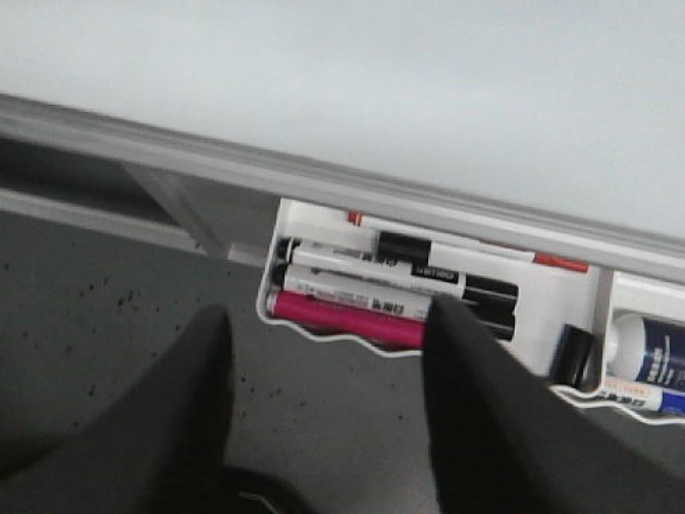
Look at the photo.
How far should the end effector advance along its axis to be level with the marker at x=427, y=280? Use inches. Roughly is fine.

~10 in.

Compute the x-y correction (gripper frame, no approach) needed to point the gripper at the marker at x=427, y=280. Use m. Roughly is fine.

0.06 m to the right and 0.14 m down.

